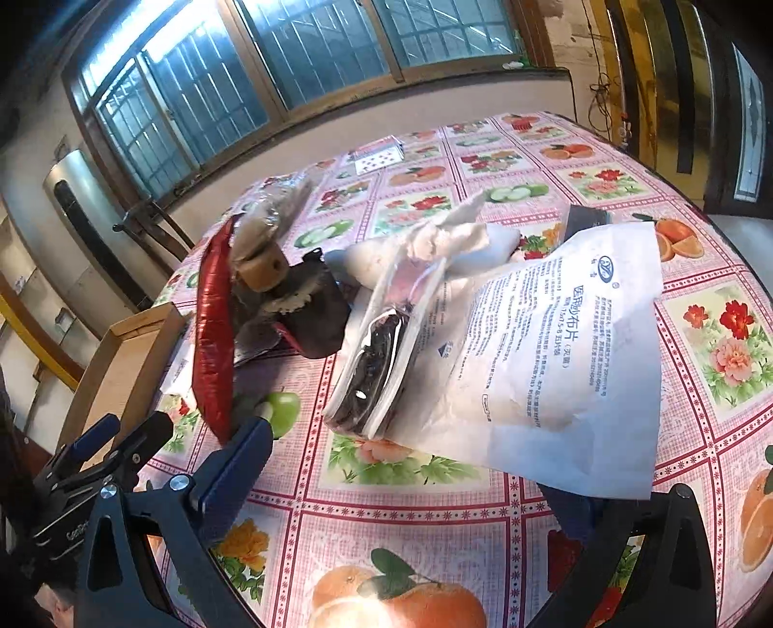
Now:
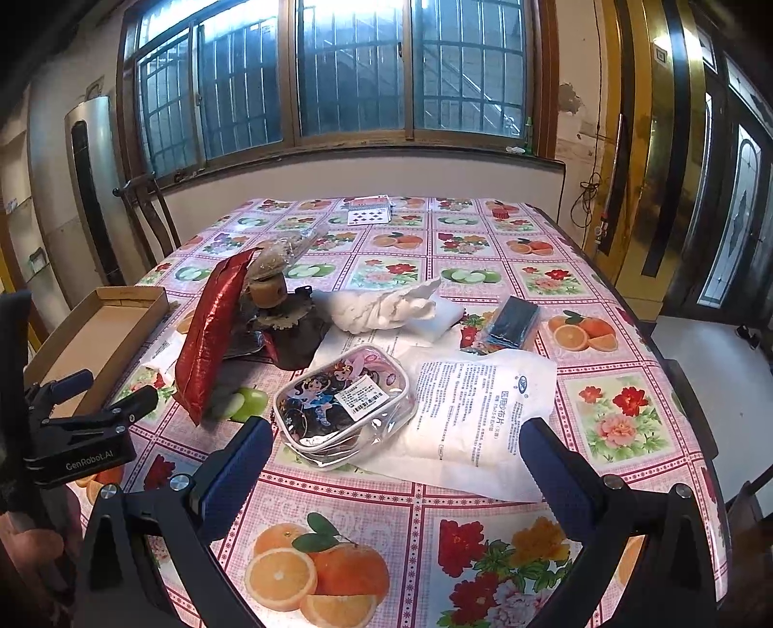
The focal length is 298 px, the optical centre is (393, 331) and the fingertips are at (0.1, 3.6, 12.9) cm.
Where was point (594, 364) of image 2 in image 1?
[688, 276]
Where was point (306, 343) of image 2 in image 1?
[331, 321]
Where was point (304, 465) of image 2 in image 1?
[356, 484]
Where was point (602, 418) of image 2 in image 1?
[714, 346]
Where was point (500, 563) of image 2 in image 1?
[623, 572]
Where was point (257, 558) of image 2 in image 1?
[318, 612]
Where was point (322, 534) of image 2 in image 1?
[394, 575]
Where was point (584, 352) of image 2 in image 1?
[673, 262]
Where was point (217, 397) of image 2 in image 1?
[243, 412]
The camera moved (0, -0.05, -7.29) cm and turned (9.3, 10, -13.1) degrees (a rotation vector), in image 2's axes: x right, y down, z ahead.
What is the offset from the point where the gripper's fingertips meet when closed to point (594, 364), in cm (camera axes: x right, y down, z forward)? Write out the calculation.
In image 1: (688, 276)
Lens distortion: too large to triangulate
Estimated depth ≈ 26.2 cm
Right of the camera ≈ 21.2 cm
Down from the camera ≈ 3.5 cm
Offset = (right, down, depth) - fingertips = (21.2, 3.5, 26.2) - (0.1, 3.6, 12.9) = (21.1, -0.1, 13.3) cm
Is that point where the fingertips would close? no
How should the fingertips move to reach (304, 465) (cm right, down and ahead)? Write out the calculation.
In image 1: (356, 484)
Lens distortion: noticeable, but triangulation still works here
With the camera's turn undone = (356, 484) rotated by (-9.3, -10, 13.1) degrees = (249, 540)
Parallax in y = 540 - 465 = 75 px
Pixels from centre = 540 - 331 = 209 px
Depth = (focal length × move down - pixels from centre × move ahead) / parallax = (298 × (-0.05) - 209 × (-7.29)) / 75 = (-14.9 - (-1523.61)) / 75 = 1508.71 / 75 = 20.1 cm
Right of the camera ≈ -6.8 cm
Down from the camera ≈ 10.1 cm
Offset = (right, down, depth) - fingertips = (-6.8, 10.1, 20.1) - (0.1, 3.6, 12.9) = (-6.9, 6.5, 7.2) cm
Is that point where the fingertips would close? no
